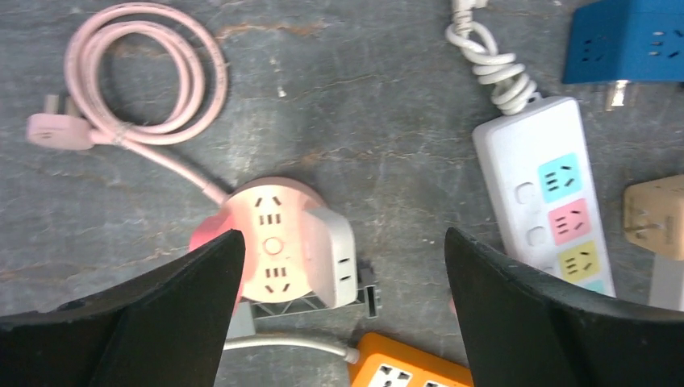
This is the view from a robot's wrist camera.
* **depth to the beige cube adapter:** 11.6 inches
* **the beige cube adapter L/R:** Right
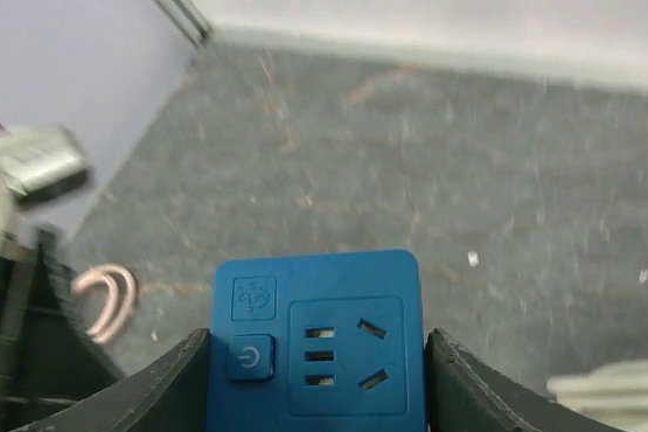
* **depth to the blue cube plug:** 5.1 inches
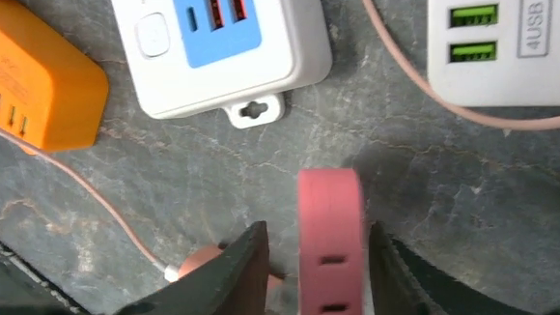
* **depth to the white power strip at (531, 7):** 4.1 inches
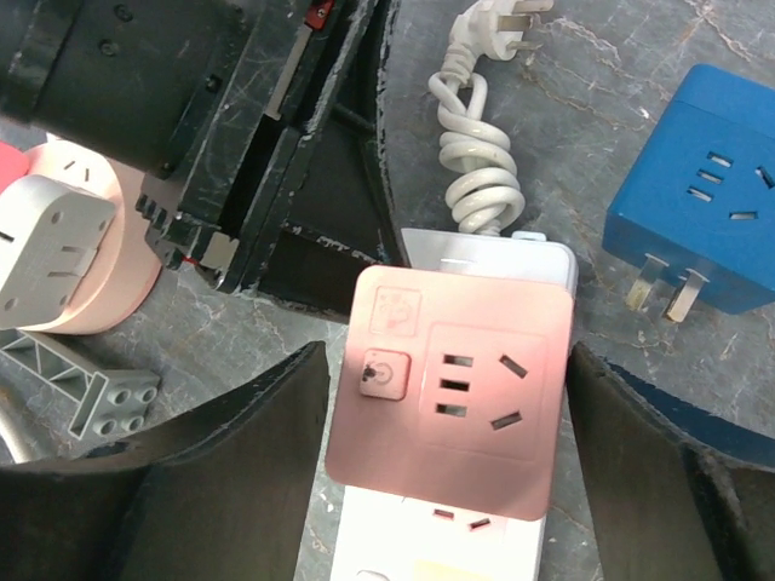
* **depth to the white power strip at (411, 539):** 7.8 inches
